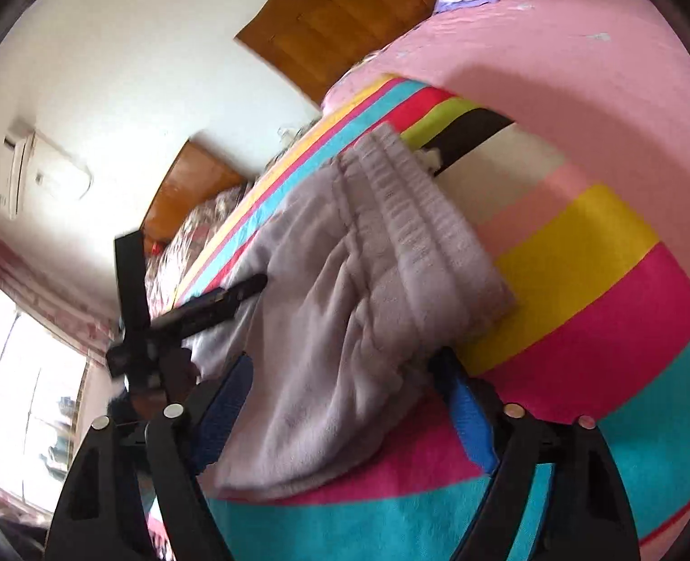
Note to self: check how much farther the spot at pixel x=111, y=244 is from the camera than the spot at pixel x=164, y=392.
A. 146.2 centimetres B. 72.1 centimetres C. 35.5 centimetres
=> A
Do you think the spot at pixel x=201, y=175 or the spot at pixel x=441, y=219 is closer to the camera?
A. the spot at pixel x=201, y=175 B. the spot at pixel x=441, y=219
=> B
Determine whether the spot at pixel x=300, y=304 is positioned at a distance of less than 34 centimetres from the camera.
A. No B. Yes
=> B
Now find how far the spot at pixel x=300, y=304 is from the spot at pixel x=201, y=175.
A. 111.6 centimetres B. 366.6 centimetres C. 246.6 centimetres D. 165.9 centimetres
=> D
What's the as-the-crow-flies distance from the spot at pixel x=441, y=219 to the spot at pixel x=215, y=256?
A. 65.8 centimetres B. 44.1 centimetres
=> B
